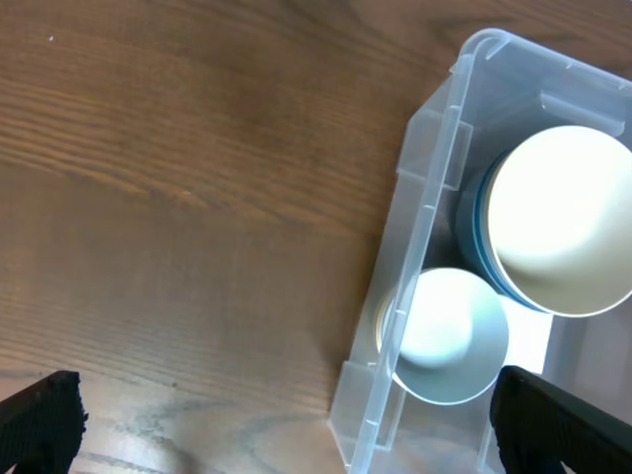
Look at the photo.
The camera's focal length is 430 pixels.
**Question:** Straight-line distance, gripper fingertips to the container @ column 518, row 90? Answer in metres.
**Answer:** 0.402 m

